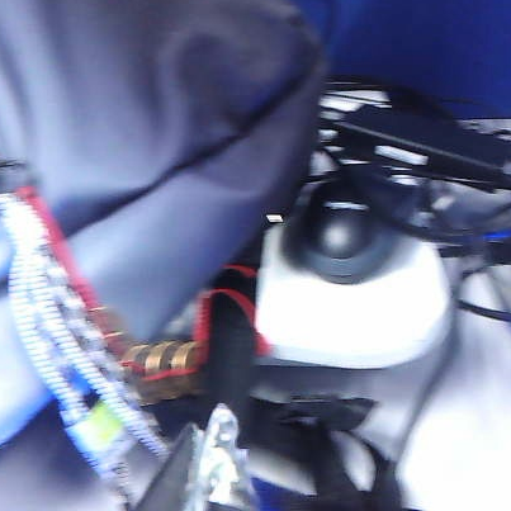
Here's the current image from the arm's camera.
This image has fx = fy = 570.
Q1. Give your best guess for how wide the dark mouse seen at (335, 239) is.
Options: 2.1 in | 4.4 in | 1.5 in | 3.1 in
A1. 2.1 in

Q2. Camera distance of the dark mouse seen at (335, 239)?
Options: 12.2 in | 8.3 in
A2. 12.2 in

